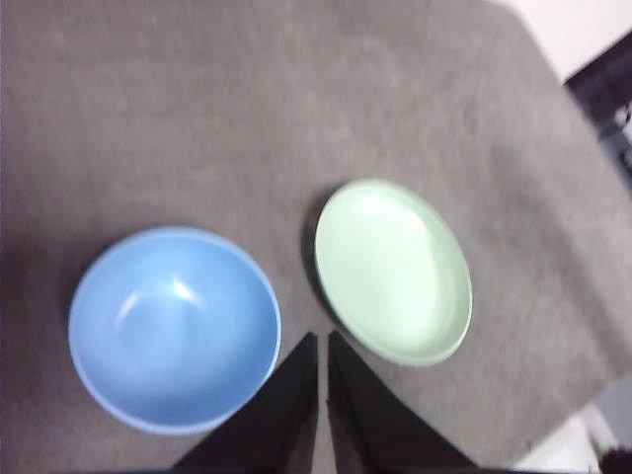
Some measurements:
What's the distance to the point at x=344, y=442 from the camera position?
Approximately 0.097 m.
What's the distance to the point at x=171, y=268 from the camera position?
Approximately 0.346 m.
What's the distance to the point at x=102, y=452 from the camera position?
Approximately 0.294 m.
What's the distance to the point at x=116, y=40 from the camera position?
Approximately 0.432 m.
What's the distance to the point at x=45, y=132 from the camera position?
Approximately 0.360 m.
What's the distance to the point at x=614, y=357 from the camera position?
Approximately 0.640 m.
